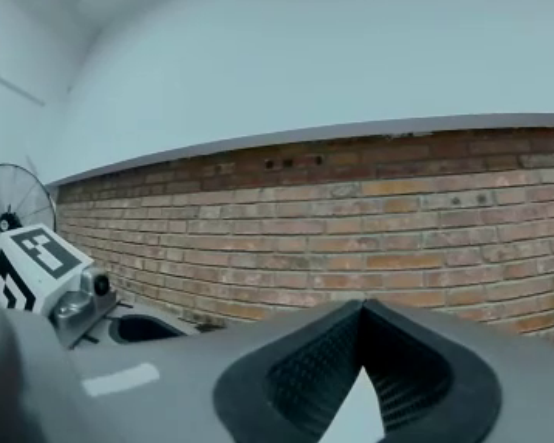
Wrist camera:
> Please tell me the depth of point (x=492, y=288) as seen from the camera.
Measured from the camera, point (x=492, y=288) is 50.7 cm away.
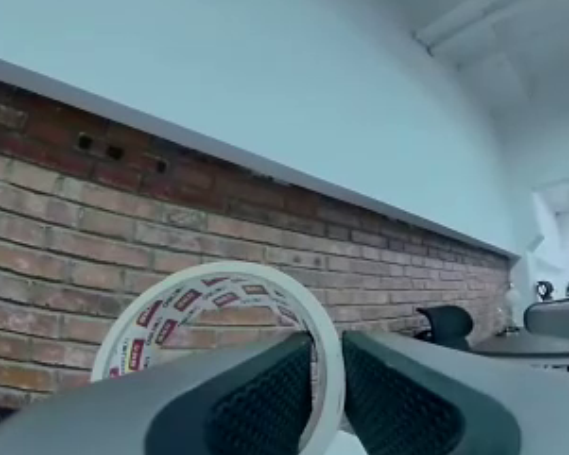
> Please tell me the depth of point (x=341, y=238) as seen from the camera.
Measured from the camera, point (x=341, y=238) is 107.4 cm away.
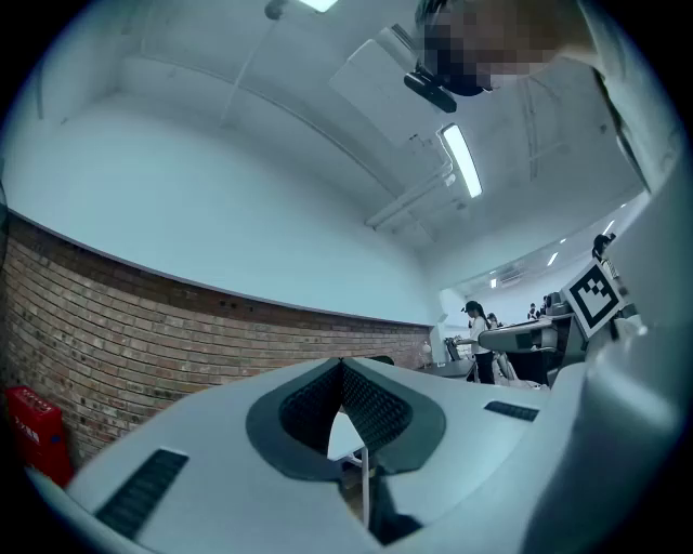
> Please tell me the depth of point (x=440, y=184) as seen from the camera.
Measured from the camera, point (x=440, y=184) is 180.4 cm away.
